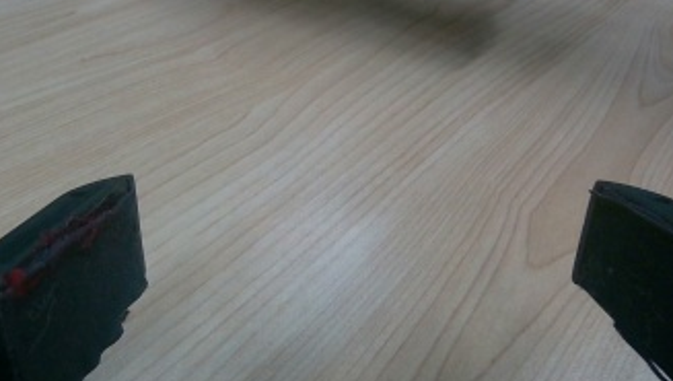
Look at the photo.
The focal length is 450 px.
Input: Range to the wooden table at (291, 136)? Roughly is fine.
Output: It's 0.19 metres away.
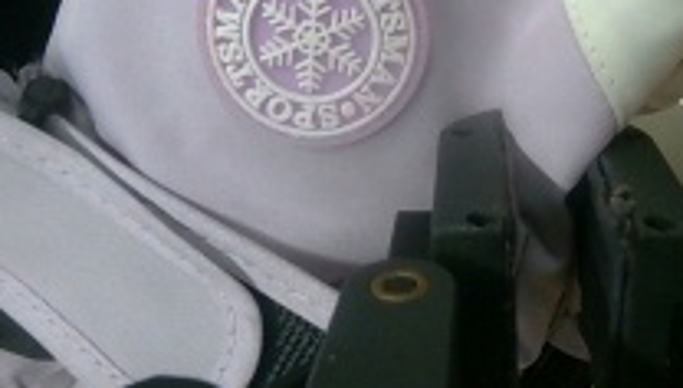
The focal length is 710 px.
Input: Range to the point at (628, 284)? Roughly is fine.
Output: It's 0.07 metres away.
